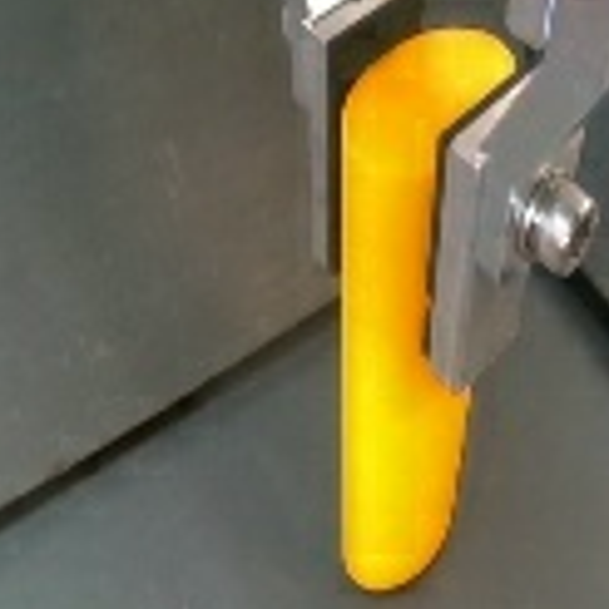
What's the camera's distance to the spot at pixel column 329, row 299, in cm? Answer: I'd estimate 24.3 centimetres.
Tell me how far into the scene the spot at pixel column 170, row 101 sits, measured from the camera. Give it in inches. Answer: I'd estimate 8.8 inches.
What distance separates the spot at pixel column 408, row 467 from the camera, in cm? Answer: Depth: 17.0 centimetres.
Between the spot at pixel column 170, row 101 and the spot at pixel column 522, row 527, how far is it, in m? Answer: About 0.131 metres apart.
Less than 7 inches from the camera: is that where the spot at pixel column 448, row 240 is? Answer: Yes.
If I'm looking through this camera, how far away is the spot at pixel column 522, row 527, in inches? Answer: Somewhere near 8.1 inches.
